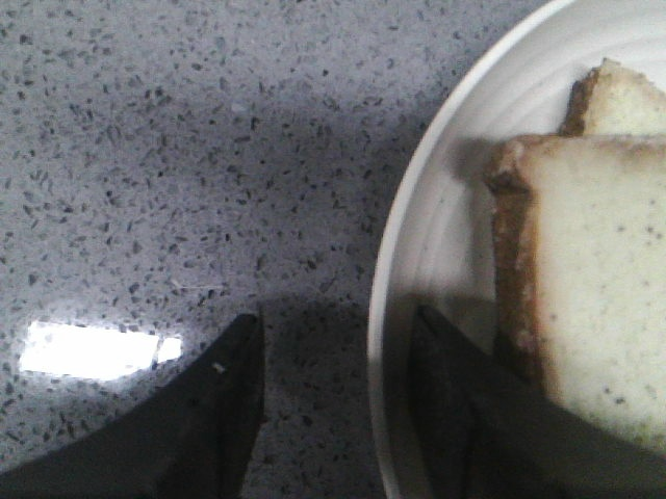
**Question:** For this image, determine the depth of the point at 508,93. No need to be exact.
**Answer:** 13 centimetres or so.

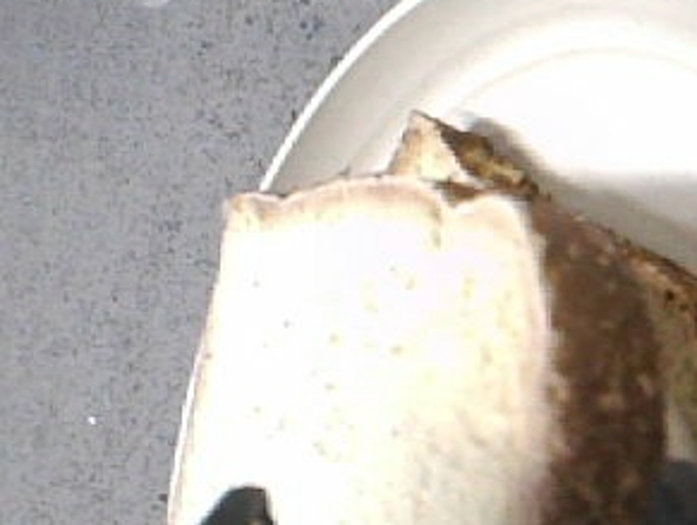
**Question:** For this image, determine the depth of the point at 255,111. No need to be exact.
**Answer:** 35 centimetres or so.

